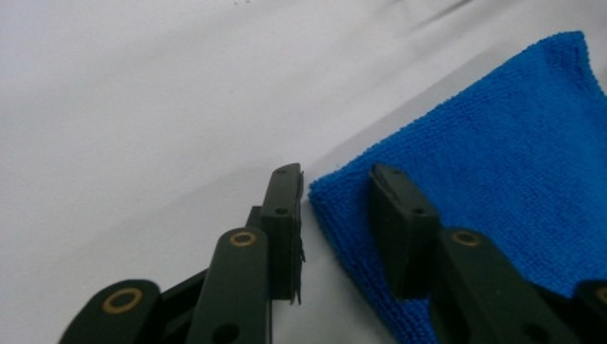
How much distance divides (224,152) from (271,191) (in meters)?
0.04

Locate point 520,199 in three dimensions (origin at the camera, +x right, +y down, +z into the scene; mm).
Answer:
(74, 10, 105)

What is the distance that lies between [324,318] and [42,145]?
112 millimetres

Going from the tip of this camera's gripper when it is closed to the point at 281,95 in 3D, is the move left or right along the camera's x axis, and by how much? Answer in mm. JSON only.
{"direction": "left", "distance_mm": 20}

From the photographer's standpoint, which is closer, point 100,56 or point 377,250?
point 377,250

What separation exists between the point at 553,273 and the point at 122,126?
15.3cm

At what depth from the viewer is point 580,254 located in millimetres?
99

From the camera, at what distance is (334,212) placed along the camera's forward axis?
92 millimetres

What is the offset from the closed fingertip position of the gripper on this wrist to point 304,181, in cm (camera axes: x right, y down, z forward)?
(-1.0, -0.3, 0.4)

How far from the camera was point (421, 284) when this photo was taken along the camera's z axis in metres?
0.07

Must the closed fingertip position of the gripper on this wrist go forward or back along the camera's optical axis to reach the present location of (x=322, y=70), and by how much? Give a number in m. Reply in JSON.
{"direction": "forward", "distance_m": 0.028}

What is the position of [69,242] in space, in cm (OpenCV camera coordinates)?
(-7.2, 2.2, 9.5)

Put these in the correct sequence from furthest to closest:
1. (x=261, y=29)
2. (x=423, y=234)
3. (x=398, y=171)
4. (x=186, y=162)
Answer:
(x=261, y=29), (x=186, y=162), (x=398, y=171), (x=423, y=234)

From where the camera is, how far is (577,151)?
0.12 metres

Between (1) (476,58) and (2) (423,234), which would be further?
(1) (476,58)

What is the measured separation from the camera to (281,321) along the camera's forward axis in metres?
0.10

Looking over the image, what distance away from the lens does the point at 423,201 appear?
0.07 meters

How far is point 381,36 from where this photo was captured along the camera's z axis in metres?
0.16

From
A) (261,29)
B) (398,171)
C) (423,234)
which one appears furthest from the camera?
(261,29)

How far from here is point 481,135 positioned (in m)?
0.12

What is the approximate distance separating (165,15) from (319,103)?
80 millimetres

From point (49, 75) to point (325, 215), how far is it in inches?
4.55

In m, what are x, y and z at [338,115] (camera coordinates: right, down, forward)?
(0.015, -0.024, 0.132)

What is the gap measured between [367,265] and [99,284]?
8.0cm

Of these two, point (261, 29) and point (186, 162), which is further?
point (261, 29)

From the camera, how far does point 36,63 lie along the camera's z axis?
116 mm

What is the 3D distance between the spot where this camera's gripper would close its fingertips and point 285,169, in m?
0.03
